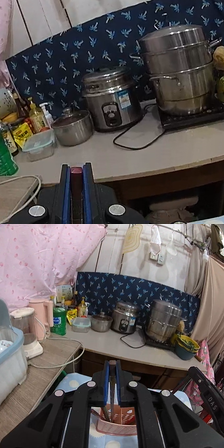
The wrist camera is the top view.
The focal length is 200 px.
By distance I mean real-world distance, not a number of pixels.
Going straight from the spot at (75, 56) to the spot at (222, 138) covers 0.84 meters.
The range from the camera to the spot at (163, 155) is 0.63 meters.
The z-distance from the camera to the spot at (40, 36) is 1.17 meters.
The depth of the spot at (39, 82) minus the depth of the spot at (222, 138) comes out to 0.58 meters.
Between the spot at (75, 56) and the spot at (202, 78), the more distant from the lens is the spot at (75, 56).
